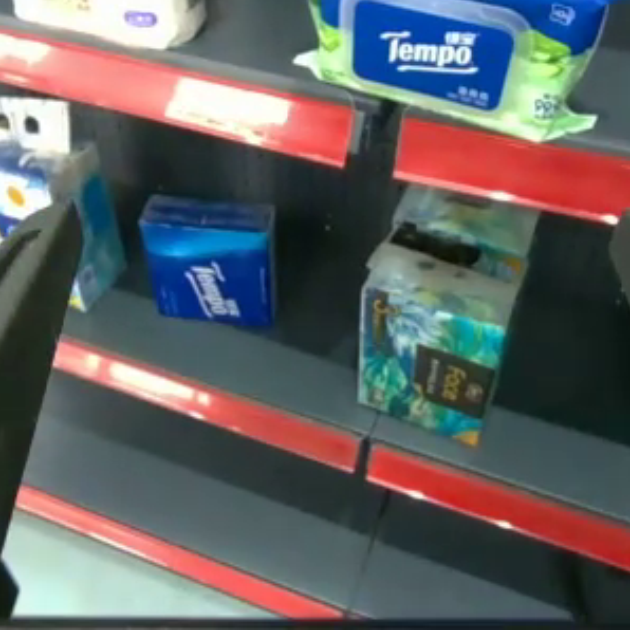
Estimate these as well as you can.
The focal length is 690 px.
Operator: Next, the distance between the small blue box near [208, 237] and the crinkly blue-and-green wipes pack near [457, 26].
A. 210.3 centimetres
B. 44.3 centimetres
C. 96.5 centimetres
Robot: B. 44.3 centimetres
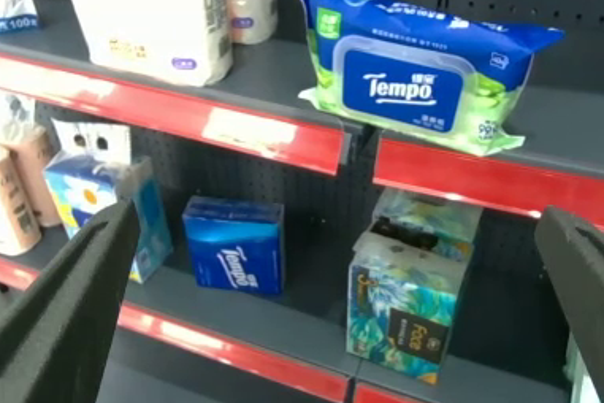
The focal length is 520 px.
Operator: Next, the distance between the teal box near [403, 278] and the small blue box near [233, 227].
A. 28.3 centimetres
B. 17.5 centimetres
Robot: A. 28.3 centimetres
